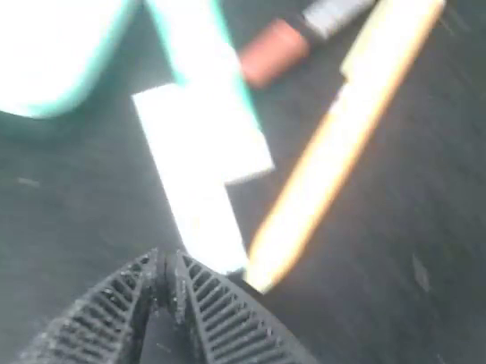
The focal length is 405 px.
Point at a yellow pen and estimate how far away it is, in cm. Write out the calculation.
Location: (334, 152)
Endpoints: (318, 126), (362, 152)
Size in pixels = √((362 - 318)² + (152 - 126)²) = 51 px
Physical size ≈ 2.0 cm
Distance = focal length · physical size / size in pixels = 405 · 2.0 / 51 = 15.9 cm
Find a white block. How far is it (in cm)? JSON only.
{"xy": [199, 170], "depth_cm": 14.4}
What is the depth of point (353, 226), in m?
0.16
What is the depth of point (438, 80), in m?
0.17
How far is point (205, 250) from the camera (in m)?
0.14
